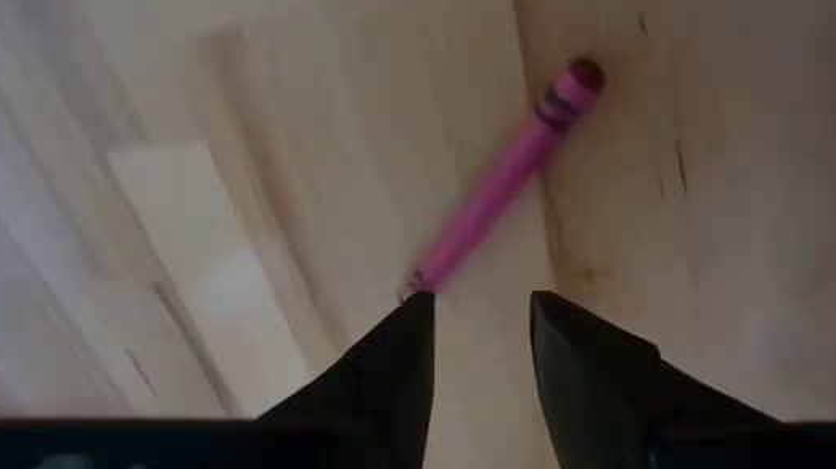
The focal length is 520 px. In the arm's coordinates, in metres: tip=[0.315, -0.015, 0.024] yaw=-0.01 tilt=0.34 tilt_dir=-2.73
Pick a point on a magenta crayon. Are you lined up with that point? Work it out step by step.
Magenta crayon: pixel (499, 193)
Where the gripper would land: (522, 247)
Offset right in the picture ~ -0.005 m
Offset up in the picture ~ 0.017 m
Picture right, in the arm's axes = (cos(yaw), sin(yaw)) = (cos(-0.01), sin(-0.01)) = (1.000, -0.010)
Picture up, in the arm's axes = (-sin(yaw), cos(yaw)) = (0.010, 1.000)
Move = offset right * picture right + offset up * picture up = -0.005 * (1.000, -0.010) + 0.017 * (0.010, 1.000) = (-0.005, 0.017) m
New position = tip + move = (0.315, -0.015) + (-0.005, 0.017) = (0.310, 0.002) m
Length of the move = sqrt((-0.005)**2 + 0.017**2) = 0.018 m
Lined up (within 0.02 m)? 0.018 < 0.02, so yes
